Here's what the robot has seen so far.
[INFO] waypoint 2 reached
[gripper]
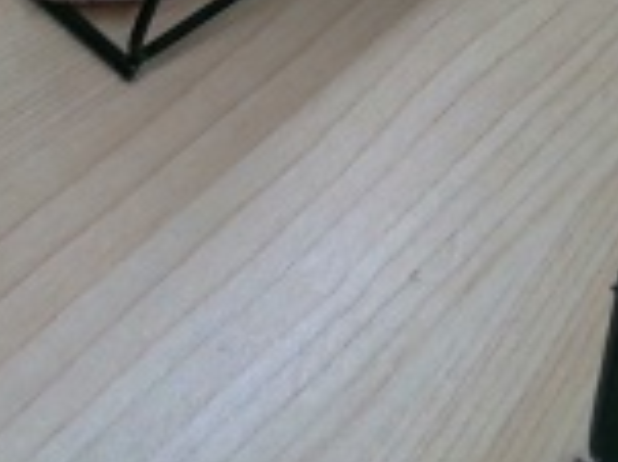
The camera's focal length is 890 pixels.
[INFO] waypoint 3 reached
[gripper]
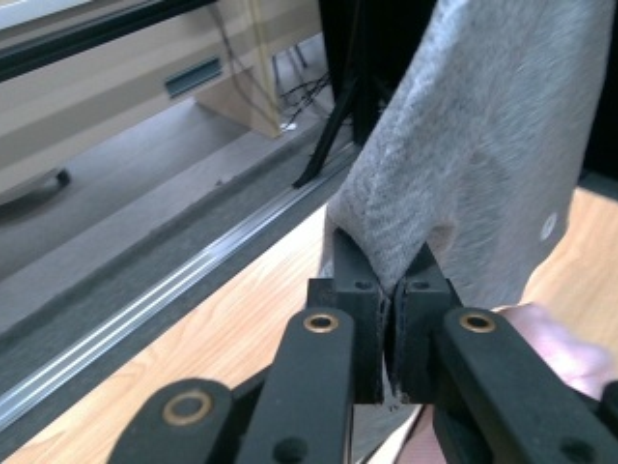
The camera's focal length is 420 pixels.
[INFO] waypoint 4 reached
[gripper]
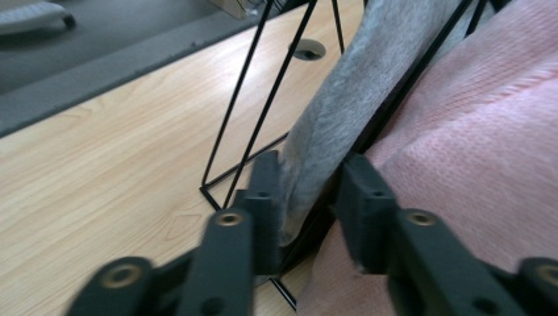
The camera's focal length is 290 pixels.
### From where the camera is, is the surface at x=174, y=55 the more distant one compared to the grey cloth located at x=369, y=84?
yes

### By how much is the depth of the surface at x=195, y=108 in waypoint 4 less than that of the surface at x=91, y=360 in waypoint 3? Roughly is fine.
82 cm

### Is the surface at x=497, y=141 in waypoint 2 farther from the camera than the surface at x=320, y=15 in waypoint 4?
no

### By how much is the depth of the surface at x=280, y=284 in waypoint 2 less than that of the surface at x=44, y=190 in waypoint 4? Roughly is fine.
5 cm

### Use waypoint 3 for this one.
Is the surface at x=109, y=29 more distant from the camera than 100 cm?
no

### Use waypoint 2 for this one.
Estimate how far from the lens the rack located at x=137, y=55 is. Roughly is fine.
about 20 cm

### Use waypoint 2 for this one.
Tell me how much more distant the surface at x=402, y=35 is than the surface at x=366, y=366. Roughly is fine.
about 5 cm

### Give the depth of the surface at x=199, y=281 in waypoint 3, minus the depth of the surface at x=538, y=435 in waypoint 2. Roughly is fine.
109 cm

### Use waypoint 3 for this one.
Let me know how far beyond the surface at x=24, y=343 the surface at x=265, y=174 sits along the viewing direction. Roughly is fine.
about 40 cm

